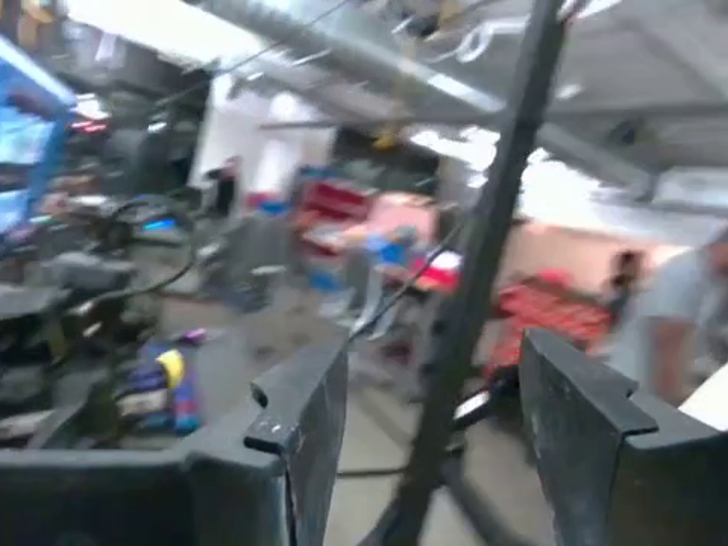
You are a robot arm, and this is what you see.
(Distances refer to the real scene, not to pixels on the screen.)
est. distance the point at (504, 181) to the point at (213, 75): 15.6 feet
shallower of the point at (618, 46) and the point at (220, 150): the point at (618, 46)
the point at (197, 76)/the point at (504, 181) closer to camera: the point at (504, 181)
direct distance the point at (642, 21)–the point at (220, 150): 11.8 feet
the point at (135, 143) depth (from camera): 9.7 feet
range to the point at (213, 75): 15.2 feet
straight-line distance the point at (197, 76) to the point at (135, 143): 6.5 feet
